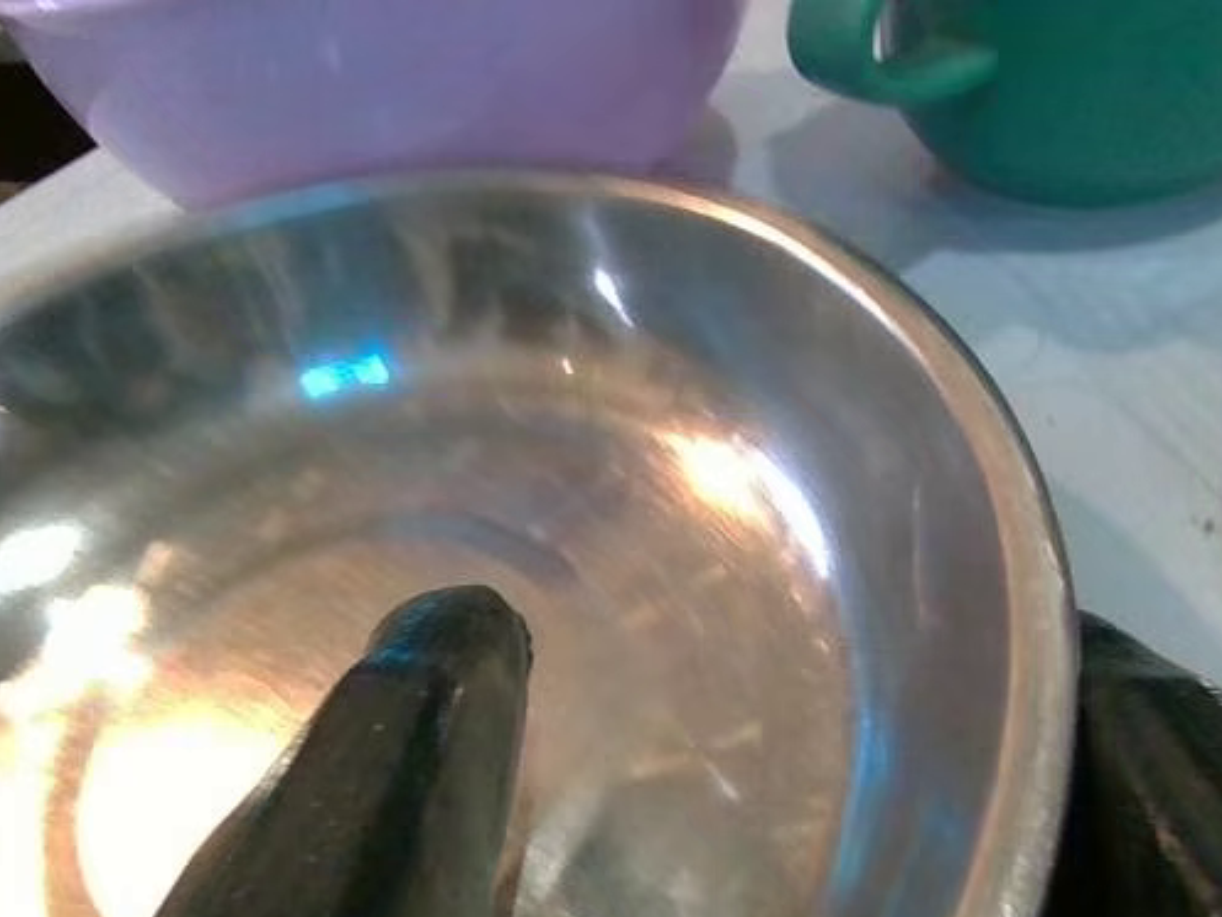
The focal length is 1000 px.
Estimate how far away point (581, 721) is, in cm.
12.5
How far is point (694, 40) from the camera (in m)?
0.162
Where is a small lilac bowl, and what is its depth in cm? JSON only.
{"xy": [227, 99], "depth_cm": 14.9}
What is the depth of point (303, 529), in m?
0.160
